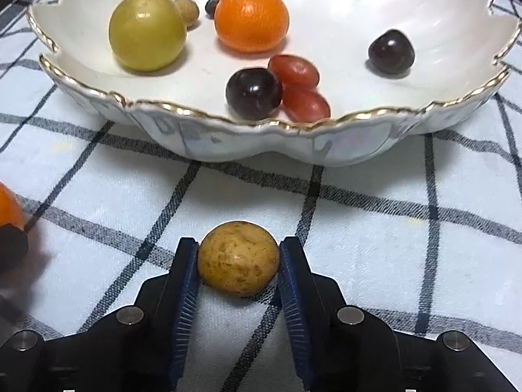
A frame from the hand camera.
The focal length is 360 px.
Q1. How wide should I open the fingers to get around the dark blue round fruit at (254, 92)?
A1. 2.6 centimeters.

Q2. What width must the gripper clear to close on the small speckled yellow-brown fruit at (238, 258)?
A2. 2.6 centimeters.

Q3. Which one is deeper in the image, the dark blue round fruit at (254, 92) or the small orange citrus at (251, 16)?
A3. The small orange citrus.

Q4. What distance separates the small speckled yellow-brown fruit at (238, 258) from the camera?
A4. 10.5 centimeters.

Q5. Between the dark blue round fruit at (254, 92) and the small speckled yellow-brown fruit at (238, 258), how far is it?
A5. 8.9 centimeters.

